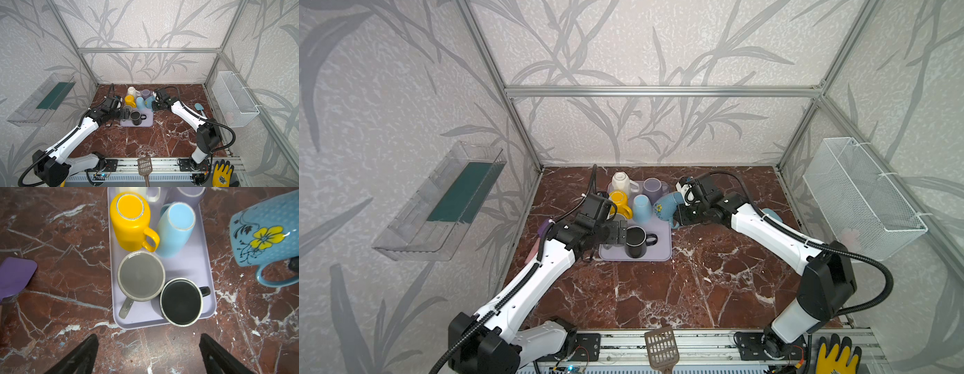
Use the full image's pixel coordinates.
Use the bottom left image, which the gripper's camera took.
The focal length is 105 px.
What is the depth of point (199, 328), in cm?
28.0
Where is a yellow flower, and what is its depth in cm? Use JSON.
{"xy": [265, 235], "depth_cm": 12.9}
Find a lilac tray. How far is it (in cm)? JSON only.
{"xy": [191, 264], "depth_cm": 30.2}
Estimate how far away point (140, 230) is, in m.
0.205
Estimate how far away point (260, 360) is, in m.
0.289
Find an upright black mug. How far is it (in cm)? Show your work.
Pixel: (181, 301)
Opposite edges: (172, 324), (190, 280)
Apparent span = sqrt((190 - 172)^2 + (324 - 280)^2) = 48 px
True span ≈ 7.9 cm
Depth = focal length * true span / apparent span = 105 * 7.9 / 48 = 17.3 cm
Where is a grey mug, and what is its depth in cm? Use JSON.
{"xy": [140, 275], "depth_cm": 16.5}
